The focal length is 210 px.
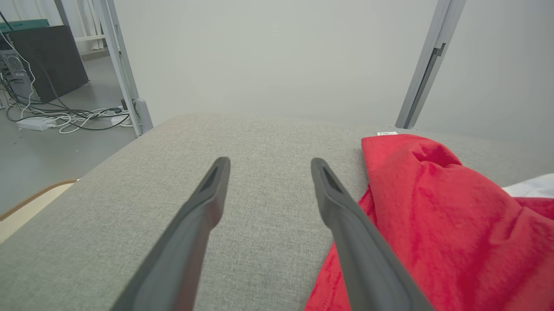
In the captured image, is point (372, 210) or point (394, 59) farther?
point (394, 59)

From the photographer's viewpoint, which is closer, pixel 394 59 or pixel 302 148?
pixel 302 148

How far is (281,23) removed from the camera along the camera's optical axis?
0.629m

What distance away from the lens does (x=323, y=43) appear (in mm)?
633

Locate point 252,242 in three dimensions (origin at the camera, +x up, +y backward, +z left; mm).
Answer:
(-88, -193, 22)

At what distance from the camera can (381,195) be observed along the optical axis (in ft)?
0.695

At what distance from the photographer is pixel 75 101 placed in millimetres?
1519

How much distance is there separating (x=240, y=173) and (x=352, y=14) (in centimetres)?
56.7

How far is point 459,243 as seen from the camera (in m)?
0.164

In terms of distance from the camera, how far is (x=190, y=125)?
41.4cm

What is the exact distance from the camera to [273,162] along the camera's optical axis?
0.297m

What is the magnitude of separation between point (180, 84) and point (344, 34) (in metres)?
0.607

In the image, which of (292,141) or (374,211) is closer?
(374,211)

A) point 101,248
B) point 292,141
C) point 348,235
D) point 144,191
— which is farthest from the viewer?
point 292,141

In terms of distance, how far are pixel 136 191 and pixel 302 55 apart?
591 millimetres

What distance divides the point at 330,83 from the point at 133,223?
25.16 inches

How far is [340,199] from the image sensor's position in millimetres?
77

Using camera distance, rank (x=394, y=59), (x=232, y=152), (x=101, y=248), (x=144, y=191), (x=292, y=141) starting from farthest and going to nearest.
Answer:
1. (x=394, y=59)
2. (x=292, y=141)
3. (x=232, y=152)
4. (x=144, y=191)
5. (x=101, y=248)

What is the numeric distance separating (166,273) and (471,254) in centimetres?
21.2

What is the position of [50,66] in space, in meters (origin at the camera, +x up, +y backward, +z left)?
(0.575, -1.431, 1.620)

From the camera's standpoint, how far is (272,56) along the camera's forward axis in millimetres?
683

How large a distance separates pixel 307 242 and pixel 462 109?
75.0cm

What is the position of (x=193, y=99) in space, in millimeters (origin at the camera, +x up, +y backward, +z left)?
(187, -829, 327)
